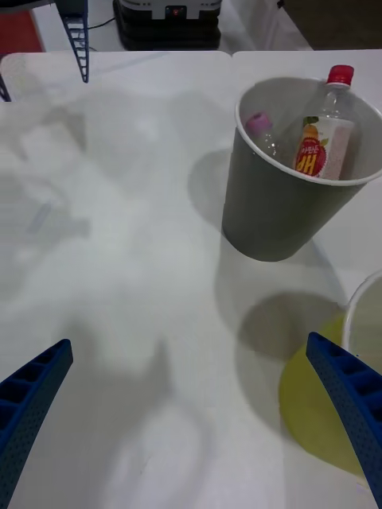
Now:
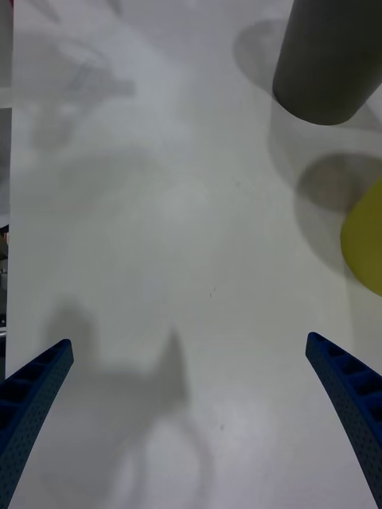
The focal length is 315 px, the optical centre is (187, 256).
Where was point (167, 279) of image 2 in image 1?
[102, 446]
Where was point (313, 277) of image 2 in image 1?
[249, 438]
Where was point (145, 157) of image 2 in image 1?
[93, 305]
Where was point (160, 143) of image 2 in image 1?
[109, 289]
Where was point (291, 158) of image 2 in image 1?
[235, 301]
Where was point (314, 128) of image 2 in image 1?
[260, 266]
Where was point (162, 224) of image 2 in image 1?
[103, 382]
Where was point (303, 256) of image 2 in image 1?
[240, 414]
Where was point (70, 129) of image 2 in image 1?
[23, 276]
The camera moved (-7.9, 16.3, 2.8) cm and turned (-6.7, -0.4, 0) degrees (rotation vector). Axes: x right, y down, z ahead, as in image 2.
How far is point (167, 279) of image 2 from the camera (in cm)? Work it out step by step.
Match in image 1: (102, 446)
Lens distortion: small
Without the rotation = (102, 446) rotated by (6.7, 0.4, 0) degrees = (109, 399)
Parallax in y = 399 - 279 = 120 px
Pixels from centre = 399 - 256 = 143 px
Depth = (focal length * move down - pixels from centre * move ahead) / parallax = (315 * 16.3 - 143 * 2.8) / 120 = (5134.5 - 400.4) / 120 = 4734.1 / 120 = 39.5 cm
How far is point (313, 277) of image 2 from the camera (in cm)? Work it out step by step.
Match in image 1: (249, 438)
Lens distortion: small
Without the rotation = (249, 438) rotated by (6.7, 0.4, 0) degrees = (248, 392)
Parallax in y = 392 - 277 = 115 px
Pixels from centre = 392 - 256 = 136 px
Depth = (focal length * move down - pixels from centre * move ahead) / parallax = (315 * 16.3 - 136 * 2.8) / 115 = (5134.5 - 380.8) / 115 = 4753.7 / 115 = 41.3 cm
